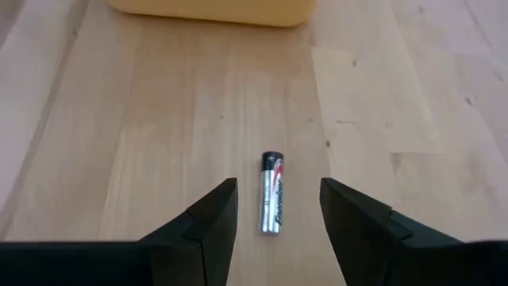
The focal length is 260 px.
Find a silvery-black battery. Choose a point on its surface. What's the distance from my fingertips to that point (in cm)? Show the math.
Where the fingertips would meet: pixel (279, 188), depth ≈ 10.9 cm
Silvery-black battery: pixel (272, 163), depth ≈ 16.4 cm
Forward = object depth - fingertip depth = 16.4 - 10.9 = 5.5 cm
Right of the fingertips ≈ 0.1 cm
Down from the fingertips ≈ -0.7 cm
Total distance = √(forward² + right² + down²) = √(5.5² + 0.1² + (-0.7)²) = 5.5 cm
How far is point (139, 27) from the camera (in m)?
0.21
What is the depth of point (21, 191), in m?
0.14
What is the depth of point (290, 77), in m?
0.20
